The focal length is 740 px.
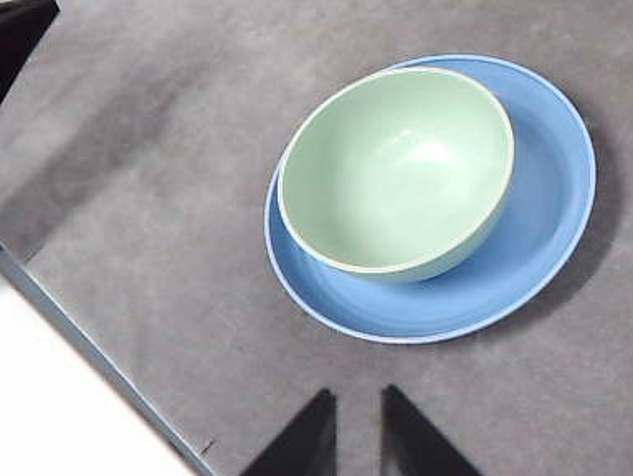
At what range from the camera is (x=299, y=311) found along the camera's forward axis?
45.4cm

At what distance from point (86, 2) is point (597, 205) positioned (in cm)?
50.2

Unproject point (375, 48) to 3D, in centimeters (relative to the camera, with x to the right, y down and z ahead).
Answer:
(4.3, -13.8, 54.0)

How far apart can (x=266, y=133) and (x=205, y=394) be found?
0.193 m

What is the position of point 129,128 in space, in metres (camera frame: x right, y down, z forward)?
(-0.145, -0.086, 0.589)

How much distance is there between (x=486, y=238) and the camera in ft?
1.390

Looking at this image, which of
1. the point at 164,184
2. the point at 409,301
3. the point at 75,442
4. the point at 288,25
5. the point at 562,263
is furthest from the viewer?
the point at 288,25

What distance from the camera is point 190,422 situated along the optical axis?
1.453 feet

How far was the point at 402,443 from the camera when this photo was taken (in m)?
0.100

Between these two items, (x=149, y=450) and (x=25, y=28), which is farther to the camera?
(x=25, y=28)

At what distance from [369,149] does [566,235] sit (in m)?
0.131

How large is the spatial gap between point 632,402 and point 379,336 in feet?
0.426

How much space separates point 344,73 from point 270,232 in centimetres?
14.9

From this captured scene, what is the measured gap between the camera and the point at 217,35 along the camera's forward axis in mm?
607

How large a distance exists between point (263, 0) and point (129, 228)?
0.219 m

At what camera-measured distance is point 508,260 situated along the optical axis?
412mm

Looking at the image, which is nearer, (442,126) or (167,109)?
(442,126)

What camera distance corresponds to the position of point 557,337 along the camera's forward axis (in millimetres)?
386

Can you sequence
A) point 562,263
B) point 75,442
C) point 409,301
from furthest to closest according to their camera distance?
point 75,442 > point 409,301 > point 562,263

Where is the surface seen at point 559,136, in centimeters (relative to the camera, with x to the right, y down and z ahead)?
(14.1, -5.9, 42.6)

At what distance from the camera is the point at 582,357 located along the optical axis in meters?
0.376

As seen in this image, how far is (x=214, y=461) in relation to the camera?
42.5 cm

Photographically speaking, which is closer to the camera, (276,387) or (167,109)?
(276,387)
